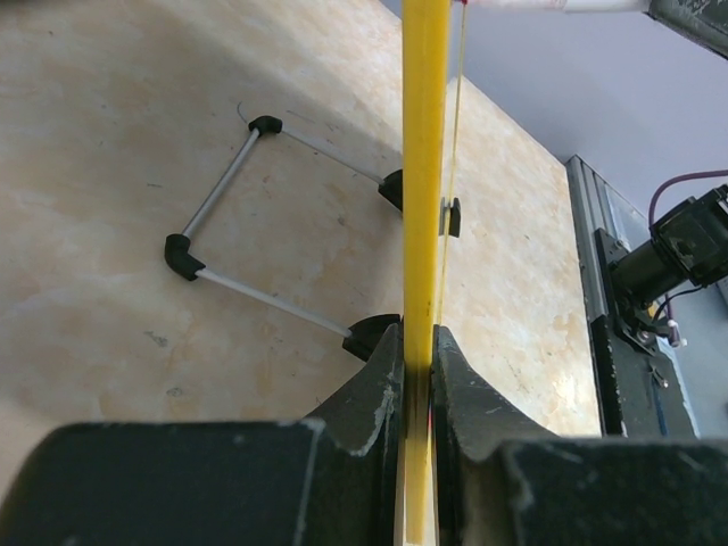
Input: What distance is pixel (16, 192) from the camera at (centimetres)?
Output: The distance between the lens and pixel (16, 192) is 23.0 centimetres.
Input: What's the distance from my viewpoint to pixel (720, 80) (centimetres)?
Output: The distance between the lens and pixel (720, 80) is 65.8 centimetres.
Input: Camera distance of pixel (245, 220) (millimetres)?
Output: The camera sees pixel (245, 220) at a depth of 295 millimetres.
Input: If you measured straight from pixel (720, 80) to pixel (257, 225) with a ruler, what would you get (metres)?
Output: The straight-line distance between pixel (720, 80) and pixel (257, 225) is 0.731 metres.
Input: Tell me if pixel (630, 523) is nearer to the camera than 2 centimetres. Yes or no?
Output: no
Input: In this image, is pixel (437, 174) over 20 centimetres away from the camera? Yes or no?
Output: no
